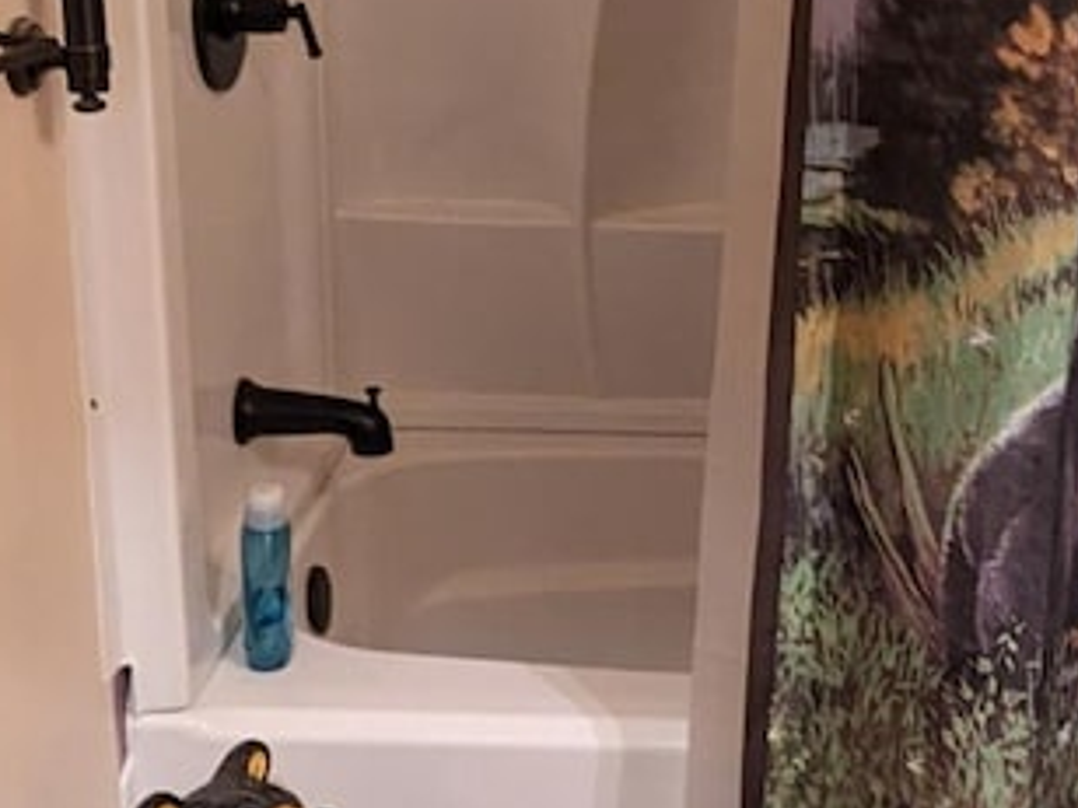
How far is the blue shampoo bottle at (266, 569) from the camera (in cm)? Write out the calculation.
Opposite edges: (265, 486), (267, 675)
Actual size ~ 16.8 cm
Size in pixels = sqrt((267 - 265)**2 + (675 - 486)**2) = 189 px
Focal length ~ 1960 px
Depth = focal length * actual size / size in pixels = 1960 * 16.8 / 189 = 174.2 cm
